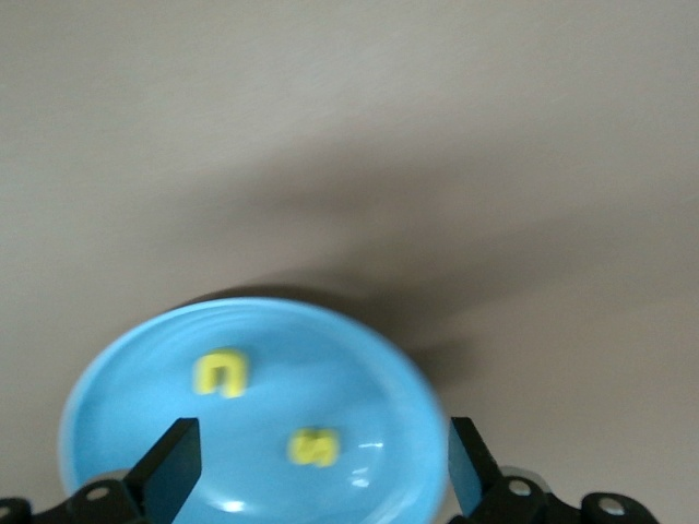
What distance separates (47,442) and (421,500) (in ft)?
0.704

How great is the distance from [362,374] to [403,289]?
0.050 m

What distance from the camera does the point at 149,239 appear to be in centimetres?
20.8

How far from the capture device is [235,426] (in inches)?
9.29

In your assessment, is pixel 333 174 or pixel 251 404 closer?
pixel 333 174

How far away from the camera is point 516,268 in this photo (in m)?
0.220

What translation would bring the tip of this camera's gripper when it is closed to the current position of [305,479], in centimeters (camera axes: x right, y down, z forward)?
(-1.8, 6.3, 8.3)

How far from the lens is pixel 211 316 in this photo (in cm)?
20.6

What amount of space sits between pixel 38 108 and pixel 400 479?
10.26 inches

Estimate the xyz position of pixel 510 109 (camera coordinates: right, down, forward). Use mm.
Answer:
(74, -74, 197)

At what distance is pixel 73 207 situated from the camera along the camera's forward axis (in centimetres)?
20.2

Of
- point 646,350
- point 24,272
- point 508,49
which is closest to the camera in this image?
point 508,49

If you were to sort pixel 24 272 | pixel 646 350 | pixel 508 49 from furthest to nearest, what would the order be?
pixel 646 350
pixel 24 272
pixel 508 49

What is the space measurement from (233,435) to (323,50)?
20.5 cm

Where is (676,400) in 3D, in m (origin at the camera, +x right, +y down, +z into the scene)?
(0.192, 0.079, 0.249)

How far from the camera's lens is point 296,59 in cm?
18.7

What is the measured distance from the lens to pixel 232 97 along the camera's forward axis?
191 millimetres

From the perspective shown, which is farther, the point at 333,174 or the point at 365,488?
the point at 365,488

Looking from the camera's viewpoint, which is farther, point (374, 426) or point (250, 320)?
point (374, 426)

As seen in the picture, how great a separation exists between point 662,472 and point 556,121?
23.1 centimetres

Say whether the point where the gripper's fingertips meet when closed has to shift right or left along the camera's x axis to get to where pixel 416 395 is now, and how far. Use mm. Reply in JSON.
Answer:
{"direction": "right", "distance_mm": 42}

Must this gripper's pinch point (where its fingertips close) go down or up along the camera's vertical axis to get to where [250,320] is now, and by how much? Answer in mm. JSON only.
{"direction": "up", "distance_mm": 36}

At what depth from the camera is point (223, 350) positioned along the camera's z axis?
219 millimetres

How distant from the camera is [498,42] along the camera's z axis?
188 millimetres

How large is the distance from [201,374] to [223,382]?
1.3cm

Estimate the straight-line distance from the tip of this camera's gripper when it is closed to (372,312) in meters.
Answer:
0.074

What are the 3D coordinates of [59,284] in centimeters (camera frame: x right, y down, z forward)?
(-14.9, 0.9, 21.3)
